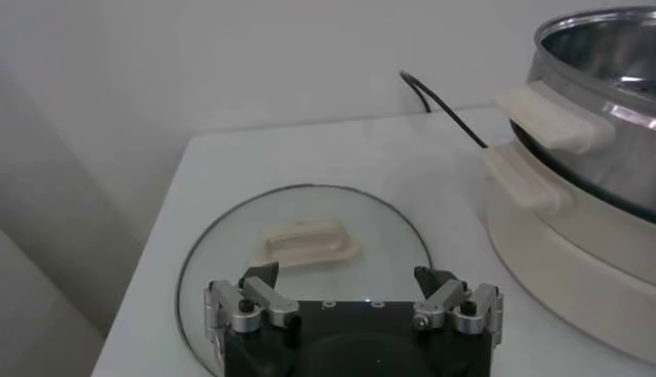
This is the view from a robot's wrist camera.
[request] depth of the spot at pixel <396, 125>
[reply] Roughly 61.4 centimeters.
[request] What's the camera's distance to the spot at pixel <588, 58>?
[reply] Roughly 36.0 centimeters.
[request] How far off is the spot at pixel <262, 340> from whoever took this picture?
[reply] Roughly 13.3 centimeters.
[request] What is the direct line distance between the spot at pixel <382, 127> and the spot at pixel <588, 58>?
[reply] Roughly 30.9 centimeters.
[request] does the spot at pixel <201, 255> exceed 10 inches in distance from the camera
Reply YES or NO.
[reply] YES.
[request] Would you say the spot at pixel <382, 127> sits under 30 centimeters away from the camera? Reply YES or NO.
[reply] NO.
